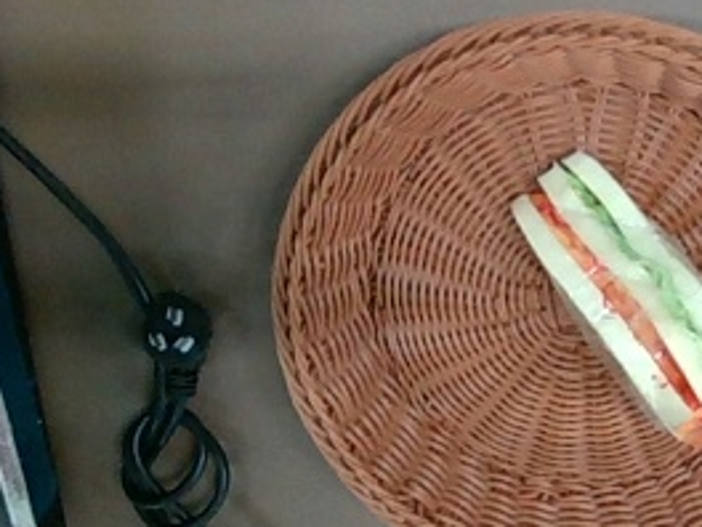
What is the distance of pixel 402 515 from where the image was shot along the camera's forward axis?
1.746ft

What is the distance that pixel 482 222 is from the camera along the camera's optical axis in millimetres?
518

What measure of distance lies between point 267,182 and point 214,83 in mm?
56

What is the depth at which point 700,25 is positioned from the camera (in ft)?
1.56

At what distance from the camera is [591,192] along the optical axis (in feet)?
1.56

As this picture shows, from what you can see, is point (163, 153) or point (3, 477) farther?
point (163, 153)

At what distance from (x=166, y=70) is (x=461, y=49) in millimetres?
168

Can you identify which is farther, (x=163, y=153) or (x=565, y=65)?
(x=163, y=153)

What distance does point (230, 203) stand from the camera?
1.851 ft

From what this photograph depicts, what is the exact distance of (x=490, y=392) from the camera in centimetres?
54.6

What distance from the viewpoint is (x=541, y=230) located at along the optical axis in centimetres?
47.8

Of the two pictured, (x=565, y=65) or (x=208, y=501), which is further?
(x=208, y=501)

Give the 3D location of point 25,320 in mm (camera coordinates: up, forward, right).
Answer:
(-32, 615, -176)

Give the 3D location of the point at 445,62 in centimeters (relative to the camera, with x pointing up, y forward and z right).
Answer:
(8.9, 45.8, 4.3)

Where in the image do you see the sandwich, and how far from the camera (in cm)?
[634, 296], 43.2 cm

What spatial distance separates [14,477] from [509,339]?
24.7cm

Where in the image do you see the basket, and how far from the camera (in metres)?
[392,429], 0.550 metres

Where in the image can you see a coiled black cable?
(190, 456)

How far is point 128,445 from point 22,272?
110mm

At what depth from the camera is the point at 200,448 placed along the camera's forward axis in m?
0.60
